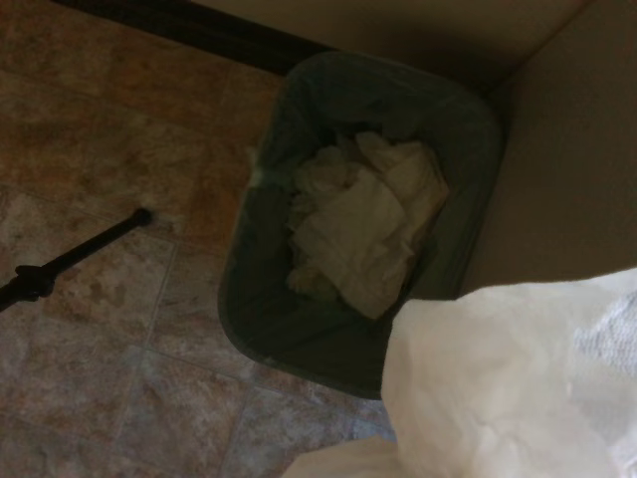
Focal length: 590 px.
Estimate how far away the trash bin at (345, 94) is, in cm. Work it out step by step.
Actual size: about 37.2 cm
Edge pixels: (306, 379), (410, 68)
Size in the image = sqrt((410 - 306)^2 + (379 - 68)^2) = 328 px
Depth = focal length * actual size / size in the image = 590 * 37.2 / 328 = 66.9 cm
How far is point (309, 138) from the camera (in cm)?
80.1
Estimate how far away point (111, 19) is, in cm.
107.4
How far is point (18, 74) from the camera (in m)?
1.085
